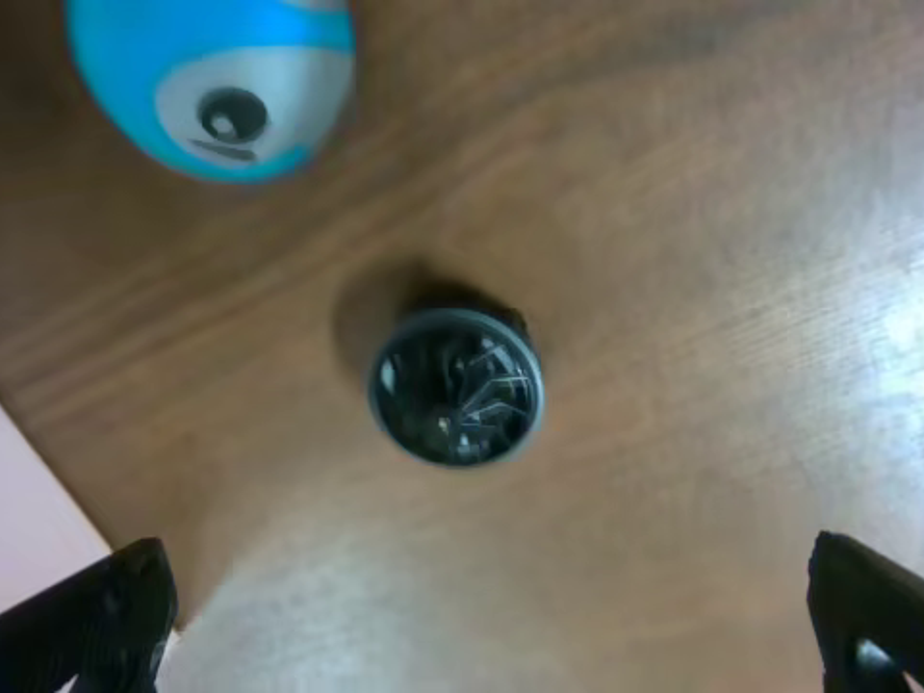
[request] In this image, how far are the gripper's fingertips from the black round disc toy at column 455, row 382? No need to be exact.
[reply] About 87 mm from the black round disc toy at column 455, row 382.
[request] In this image, how far are the gripper's fingertips from the blue toy at column 220, row 76? No need to be exact.
[reply] About 105 mm from the blue toy at column 220, row 76.
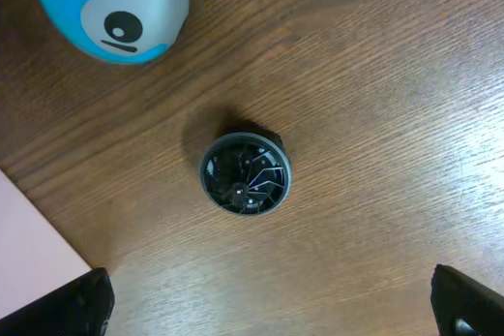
[request] In this image, how far are the gripper's fingertips from the black round disc toy at column 245, row 170? No need to be exact.
[reply] About 86 mm from the black round disc toy at column 245, row 170.
[request] In this image, how far are the gripper's fingertips from the blue toy at column 123, row 29? No need to be exact.
[reply] About 108 mm from the blue toy at column 123, row 29.
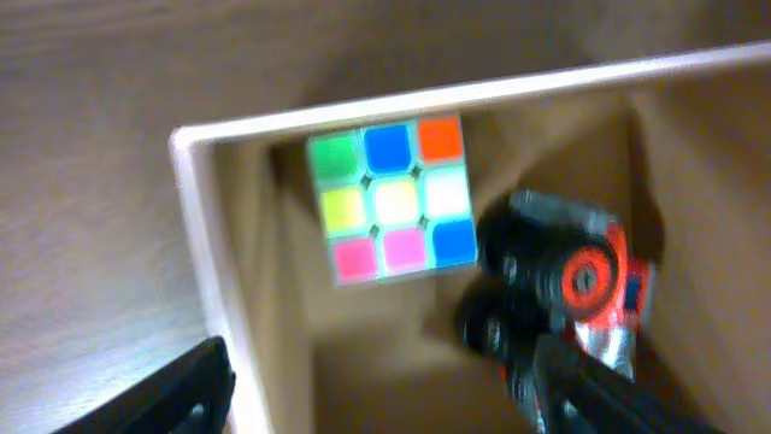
[request] In this image, how far are the gripper's fingertips from the container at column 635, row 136? No need to be exact.
[reply] About 185 mm from the container.
[request] In this image, how far are the gripper's fingertips from the colour cube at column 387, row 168? No need to be exact.
[reply] About 70 mm from the colour cube.
